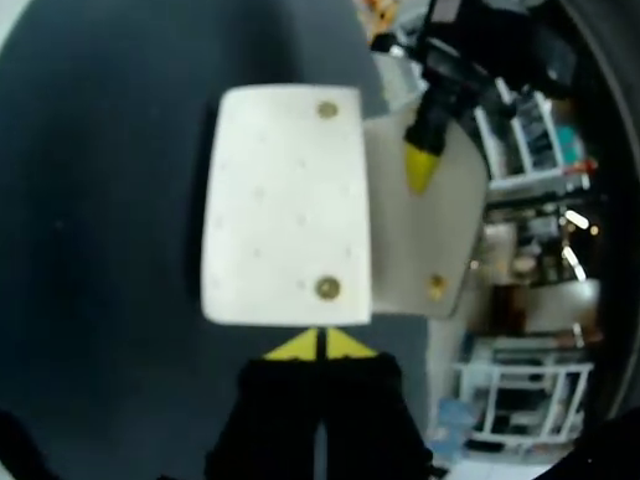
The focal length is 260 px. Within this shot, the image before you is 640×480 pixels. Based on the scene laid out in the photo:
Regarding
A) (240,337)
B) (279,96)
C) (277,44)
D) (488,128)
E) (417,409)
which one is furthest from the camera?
(488,128)

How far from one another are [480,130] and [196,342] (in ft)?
9.412

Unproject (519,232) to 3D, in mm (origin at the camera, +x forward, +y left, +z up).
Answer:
(2983, -2833, 77)

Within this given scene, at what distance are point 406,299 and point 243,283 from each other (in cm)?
13.1

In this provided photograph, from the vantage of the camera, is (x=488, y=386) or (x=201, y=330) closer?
(x=201, y=330)

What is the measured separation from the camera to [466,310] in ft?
10.678

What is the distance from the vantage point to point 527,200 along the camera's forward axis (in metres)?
2.263

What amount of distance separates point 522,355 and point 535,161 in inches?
85.76

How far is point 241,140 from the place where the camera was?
0.623 feet

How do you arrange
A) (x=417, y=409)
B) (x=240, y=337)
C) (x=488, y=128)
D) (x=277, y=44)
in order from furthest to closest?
(x=488, y=128)
(x=417, y=409)
(x=277, y=44)
(x=240, y=337)

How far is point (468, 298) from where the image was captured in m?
3.286

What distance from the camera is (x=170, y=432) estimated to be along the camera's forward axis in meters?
0.166

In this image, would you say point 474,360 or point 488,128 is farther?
point 474,360

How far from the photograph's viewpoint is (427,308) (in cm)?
18.6

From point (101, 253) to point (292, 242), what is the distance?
157mm

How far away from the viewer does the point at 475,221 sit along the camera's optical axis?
0.150 m

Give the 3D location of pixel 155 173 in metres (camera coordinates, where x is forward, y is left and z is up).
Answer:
(0.194, 0.144, 0.057)

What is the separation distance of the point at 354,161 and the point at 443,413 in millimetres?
3390

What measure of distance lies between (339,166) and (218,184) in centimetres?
9.1

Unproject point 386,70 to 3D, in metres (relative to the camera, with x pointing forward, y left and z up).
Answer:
(2.238, -0.684, 1.733)

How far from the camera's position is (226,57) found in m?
0.247

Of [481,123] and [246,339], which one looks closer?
[246,339]

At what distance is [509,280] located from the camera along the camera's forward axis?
3241 millimetres
